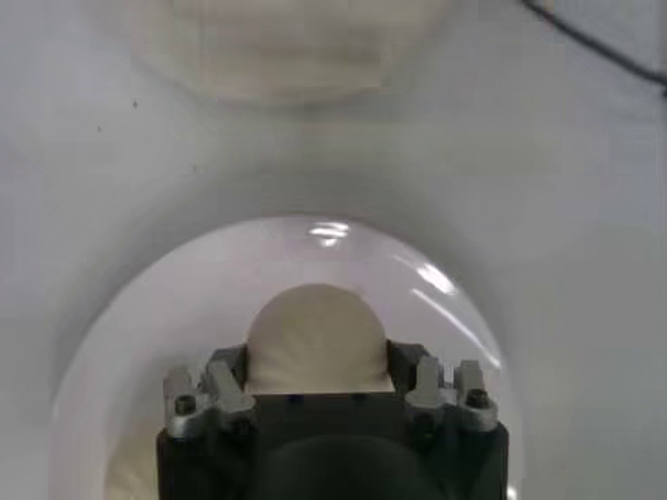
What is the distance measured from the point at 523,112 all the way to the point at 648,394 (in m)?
0.254

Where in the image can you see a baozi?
(315, 333)

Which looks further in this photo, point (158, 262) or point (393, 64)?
point (393, 64)

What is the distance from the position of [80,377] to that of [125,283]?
6.7 centimetres

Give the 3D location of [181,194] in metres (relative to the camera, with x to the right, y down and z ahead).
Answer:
(-0.109, -0.039, 0.314)

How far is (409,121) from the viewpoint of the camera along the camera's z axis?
35.5 centimetres

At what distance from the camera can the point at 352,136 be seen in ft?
1.130

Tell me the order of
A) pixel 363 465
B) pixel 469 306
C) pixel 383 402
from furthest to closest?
pixel 469 306 > pixel 383 402 > pixel 363 465

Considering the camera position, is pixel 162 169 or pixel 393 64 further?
pixel 393 64

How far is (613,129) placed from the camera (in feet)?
1.285

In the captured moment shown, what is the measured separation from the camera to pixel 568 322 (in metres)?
0.369

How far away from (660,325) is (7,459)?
50.5 cm

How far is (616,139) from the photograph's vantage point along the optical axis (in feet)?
1.284

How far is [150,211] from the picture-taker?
30.9 centimetres

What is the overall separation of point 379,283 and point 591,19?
300mm

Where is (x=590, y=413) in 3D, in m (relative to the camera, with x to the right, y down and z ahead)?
(0.206, 0.132, 0.367)

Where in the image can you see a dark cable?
(605,50)

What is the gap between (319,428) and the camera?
0.150m

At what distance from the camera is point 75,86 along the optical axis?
1.001 feet
